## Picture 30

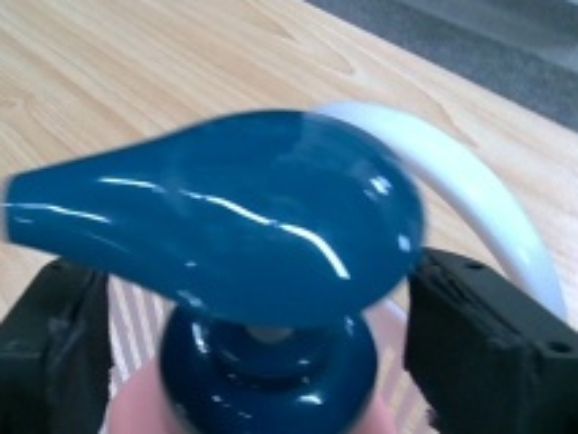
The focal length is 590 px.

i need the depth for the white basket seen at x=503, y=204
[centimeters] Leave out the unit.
11.0
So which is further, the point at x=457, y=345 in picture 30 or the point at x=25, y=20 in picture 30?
point at x=25, y=20 in picture 30
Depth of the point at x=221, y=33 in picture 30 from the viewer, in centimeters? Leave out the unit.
38.9
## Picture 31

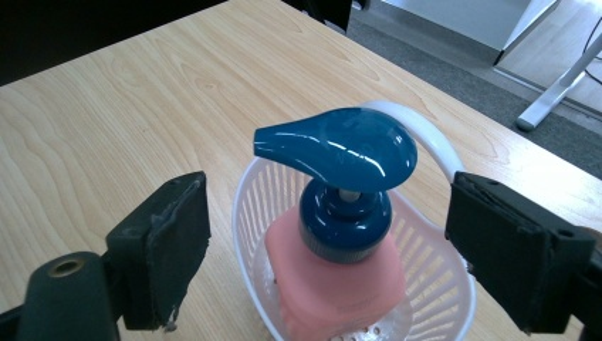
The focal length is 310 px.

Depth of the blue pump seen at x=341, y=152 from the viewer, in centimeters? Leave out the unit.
8.8
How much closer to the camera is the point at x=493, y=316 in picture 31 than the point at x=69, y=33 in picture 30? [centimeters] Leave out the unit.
16.1
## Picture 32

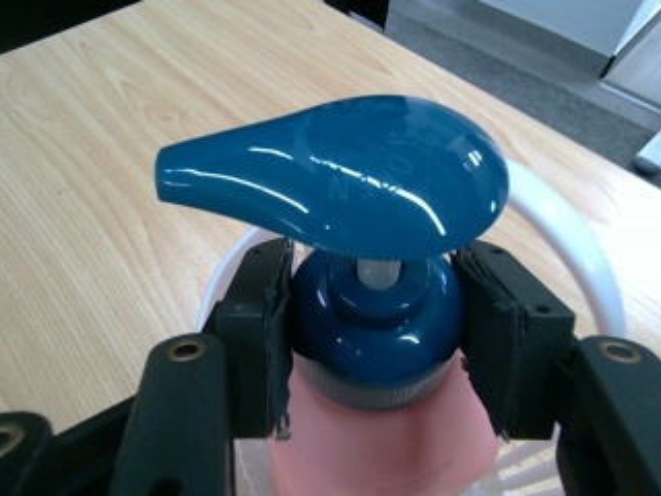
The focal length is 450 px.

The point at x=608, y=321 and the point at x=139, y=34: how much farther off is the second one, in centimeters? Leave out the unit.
29.5
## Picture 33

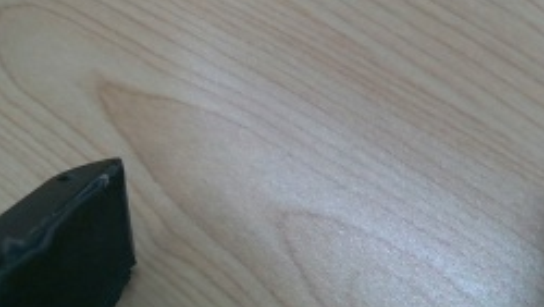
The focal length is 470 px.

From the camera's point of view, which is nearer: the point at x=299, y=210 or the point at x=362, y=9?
point at x=299, y=210
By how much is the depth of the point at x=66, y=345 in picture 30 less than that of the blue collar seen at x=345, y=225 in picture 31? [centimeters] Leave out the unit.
4.8
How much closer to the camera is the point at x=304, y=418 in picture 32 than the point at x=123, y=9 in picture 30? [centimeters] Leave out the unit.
31.2
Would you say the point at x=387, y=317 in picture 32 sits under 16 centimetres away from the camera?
Yes
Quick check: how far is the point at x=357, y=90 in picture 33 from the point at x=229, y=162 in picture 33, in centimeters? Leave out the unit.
3.5
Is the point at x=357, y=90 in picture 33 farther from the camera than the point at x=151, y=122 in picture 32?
No
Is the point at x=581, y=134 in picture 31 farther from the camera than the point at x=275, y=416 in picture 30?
Yes
